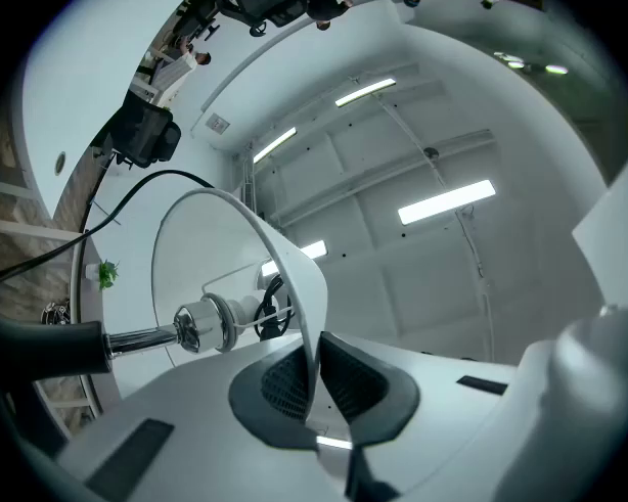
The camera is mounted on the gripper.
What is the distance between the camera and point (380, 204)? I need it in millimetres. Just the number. 2515
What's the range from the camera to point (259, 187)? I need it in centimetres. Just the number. 395.4
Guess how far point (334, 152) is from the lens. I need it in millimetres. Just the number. 2923
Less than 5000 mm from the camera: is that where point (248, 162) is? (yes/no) yes
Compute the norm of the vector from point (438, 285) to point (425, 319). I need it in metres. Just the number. 0.578
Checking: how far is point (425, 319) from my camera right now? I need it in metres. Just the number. 2.020
